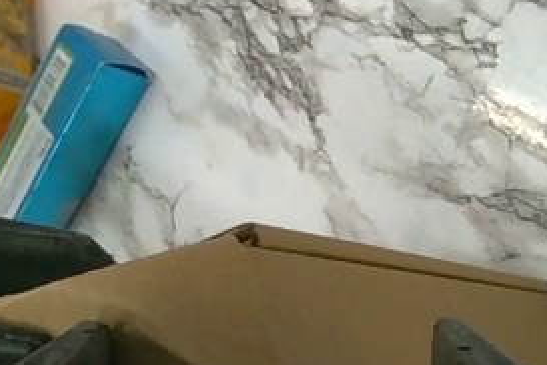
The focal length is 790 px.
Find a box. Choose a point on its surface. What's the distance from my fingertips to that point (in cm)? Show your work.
Where the fingertips would meet: at (269, 337), depth ≈ 14.9 cm
Box: at (89, 87), depth ≈ 42.7 cm
Ahead = object depth − fingertip depth = 42.7 − 14.9 = 27.8 cm
Right of the fingertips ≈ -10.9 cm
Down from the fingertips ≈ -9.9 cm
Total distance = √(ahead² + right² + down²) = √(27.8² + (-10.9)² + (-9.9)²) = 31.5 cm
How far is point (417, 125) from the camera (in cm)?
34.6
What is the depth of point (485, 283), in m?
0.25
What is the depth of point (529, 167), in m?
0.31
